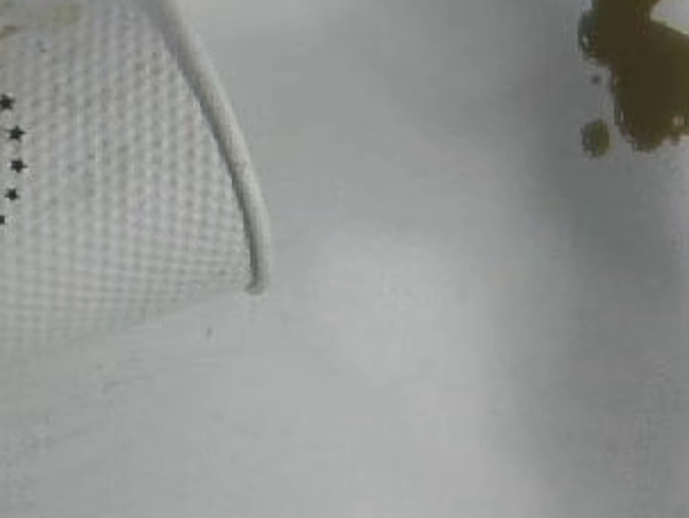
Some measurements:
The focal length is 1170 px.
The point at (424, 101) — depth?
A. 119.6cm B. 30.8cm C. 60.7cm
B. 30.8cm
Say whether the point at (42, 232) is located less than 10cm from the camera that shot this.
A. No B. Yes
A. No
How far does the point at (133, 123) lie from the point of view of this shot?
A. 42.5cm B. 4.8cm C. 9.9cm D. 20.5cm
D. 20.5cm
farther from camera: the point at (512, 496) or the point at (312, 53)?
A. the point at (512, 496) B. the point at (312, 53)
A. the point at (512, 496)
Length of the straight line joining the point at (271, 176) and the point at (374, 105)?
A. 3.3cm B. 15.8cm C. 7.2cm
A. 3.3cm
